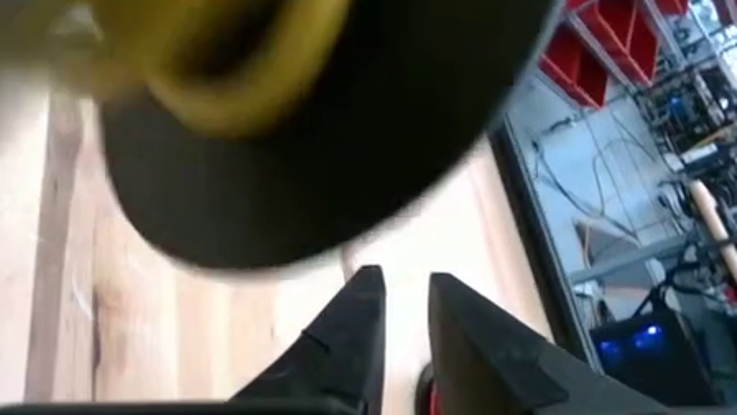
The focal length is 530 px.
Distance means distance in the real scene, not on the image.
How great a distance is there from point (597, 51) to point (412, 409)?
334.6 centimetres

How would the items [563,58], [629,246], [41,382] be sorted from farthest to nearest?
[629,246] > [563,58] > [41,382]

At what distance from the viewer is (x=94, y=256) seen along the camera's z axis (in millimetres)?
164

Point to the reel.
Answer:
[321,66]

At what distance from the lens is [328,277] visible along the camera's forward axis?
0.795 feet

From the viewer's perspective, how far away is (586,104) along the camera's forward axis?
3601 mm

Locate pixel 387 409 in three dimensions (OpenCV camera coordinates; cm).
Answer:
(0.8, 8.9, 23.6)

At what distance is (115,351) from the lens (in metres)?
0.16

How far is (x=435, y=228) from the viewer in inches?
13.31

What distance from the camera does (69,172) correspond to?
0.17m

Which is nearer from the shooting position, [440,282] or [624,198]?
[440,282]

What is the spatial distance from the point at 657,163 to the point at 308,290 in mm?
5726

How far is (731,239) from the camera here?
1984 mm

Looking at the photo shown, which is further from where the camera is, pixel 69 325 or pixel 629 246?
pixel 629 246

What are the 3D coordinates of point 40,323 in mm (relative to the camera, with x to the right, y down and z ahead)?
(-90, 32, 144)

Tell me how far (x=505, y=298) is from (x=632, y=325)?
221.8 centimetres

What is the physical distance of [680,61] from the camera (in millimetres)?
3507

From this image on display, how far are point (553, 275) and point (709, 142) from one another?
16.502 ft
